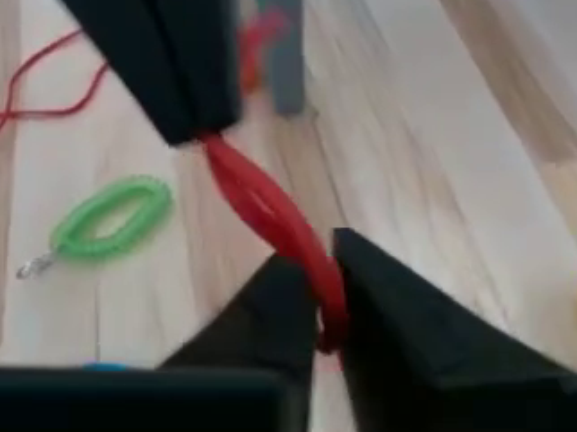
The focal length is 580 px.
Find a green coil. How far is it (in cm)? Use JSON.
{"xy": [76, 241], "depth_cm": 28.5}
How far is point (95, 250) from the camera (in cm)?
27.9
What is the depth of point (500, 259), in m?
0.262
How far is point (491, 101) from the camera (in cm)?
31.3
